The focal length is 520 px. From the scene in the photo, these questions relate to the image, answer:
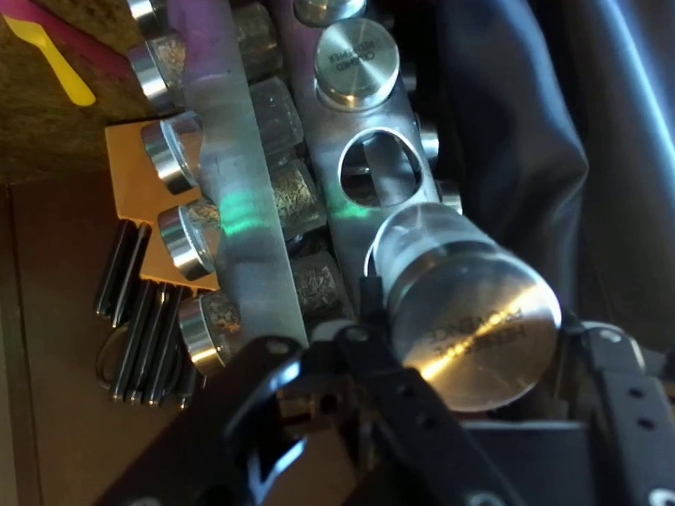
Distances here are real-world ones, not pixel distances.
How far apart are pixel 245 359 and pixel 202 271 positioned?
19.5 cm

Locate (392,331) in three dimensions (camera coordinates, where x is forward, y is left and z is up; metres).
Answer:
(0.137, -0.015, -0.021)

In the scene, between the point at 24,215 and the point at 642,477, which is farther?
the point at 24,215

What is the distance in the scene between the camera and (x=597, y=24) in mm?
340

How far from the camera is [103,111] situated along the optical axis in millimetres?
558

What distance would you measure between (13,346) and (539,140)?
601 mm

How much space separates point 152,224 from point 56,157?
175mm

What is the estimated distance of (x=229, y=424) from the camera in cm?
9.3

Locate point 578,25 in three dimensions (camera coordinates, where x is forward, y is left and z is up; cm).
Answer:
(34.6, -16.4, 15.5)

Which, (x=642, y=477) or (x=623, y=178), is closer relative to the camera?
(x=642, y=477)

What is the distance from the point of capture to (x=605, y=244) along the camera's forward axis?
0.371 meters

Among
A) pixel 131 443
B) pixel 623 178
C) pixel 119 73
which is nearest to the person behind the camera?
pixel 623 178

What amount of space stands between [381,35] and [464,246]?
160mm

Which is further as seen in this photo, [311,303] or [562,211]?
[562,211]

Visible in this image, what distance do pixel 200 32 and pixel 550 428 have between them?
29.4 cm

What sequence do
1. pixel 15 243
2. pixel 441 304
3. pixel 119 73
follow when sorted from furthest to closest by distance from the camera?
pixel 15 243, pixel 119 73, pixel 441 304

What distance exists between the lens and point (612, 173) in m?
0.344

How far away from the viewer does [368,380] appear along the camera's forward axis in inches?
3.90

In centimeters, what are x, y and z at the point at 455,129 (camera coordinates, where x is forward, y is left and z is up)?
(37.6, -8.6, 9.1)

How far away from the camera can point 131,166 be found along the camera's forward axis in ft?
1.864

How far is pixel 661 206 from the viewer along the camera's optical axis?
32.7cm

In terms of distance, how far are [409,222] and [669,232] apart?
0.245 m

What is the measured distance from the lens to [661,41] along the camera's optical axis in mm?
347
